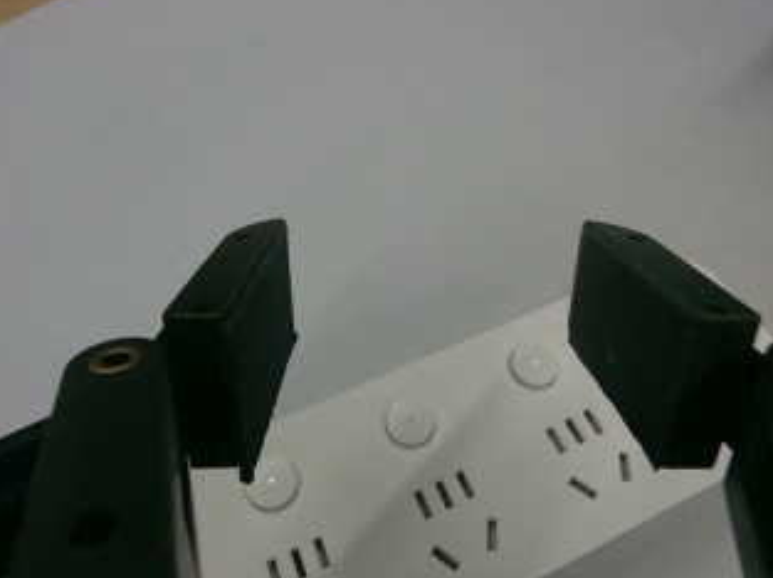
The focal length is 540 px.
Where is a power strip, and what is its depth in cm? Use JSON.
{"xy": [463, 473], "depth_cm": 15.0}
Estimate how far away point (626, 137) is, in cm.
26.1
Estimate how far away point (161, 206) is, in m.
0.246
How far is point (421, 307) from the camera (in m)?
0.214
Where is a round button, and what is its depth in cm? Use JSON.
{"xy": [411, 421], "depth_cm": 15.7}
